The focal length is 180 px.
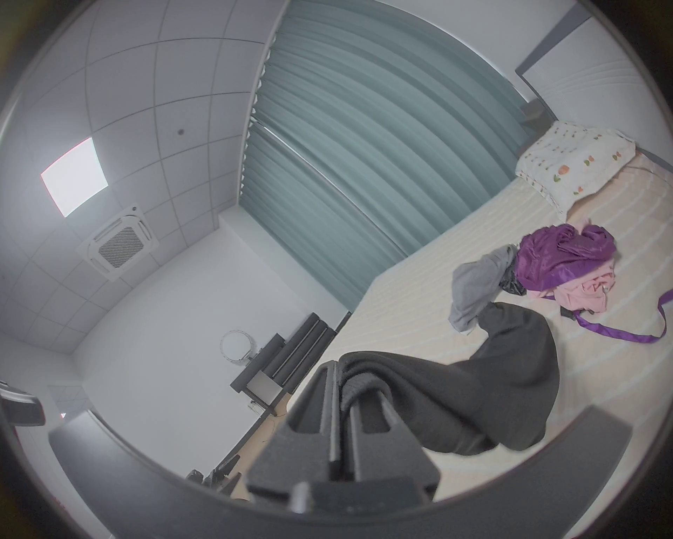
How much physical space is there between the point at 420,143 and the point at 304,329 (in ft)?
8.912

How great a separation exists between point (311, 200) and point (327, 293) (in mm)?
1610

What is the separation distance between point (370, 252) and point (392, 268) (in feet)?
1.698

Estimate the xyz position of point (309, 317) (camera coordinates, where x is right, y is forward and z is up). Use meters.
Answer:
(-0.428, 2.838, -0.753)

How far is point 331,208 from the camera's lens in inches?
79.82

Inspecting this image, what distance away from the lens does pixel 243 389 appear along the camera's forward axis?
6.653ft

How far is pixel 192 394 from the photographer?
1903 mm

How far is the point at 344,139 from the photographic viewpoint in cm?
144.7

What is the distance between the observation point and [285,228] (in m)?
2.728

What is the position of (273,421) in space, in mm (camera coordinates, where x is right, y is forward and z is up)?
(-952, 2168, -2292)

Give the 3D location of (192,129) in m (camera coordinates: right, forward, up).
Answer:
(-1.535, 1.294, 1.498)

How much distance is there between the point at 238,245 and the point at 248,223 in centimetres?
43.8

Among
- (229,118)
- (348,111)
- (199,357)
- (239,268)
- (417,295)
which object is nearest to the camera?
(417,295)

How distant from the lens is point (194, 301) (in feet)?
8.033

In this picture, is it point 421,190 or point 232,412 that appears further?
point 232,412

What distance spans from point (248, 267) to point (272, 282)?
529 mm

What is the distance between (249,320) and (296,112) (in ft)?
9.555

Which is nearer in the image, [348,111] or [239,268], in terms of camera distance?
[348,111]

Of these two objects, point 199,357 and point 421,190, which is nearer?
point 421,190

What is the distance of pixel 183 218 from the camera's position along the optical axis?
214.5 centimetres

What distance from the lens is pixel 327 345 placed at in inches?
107.63

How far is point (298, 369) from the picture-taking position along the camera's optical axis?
7.901ft

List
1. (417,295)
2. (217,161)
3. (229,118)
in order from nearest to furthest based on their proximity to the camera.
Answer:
(417,295) < (229,118) < (217,161)
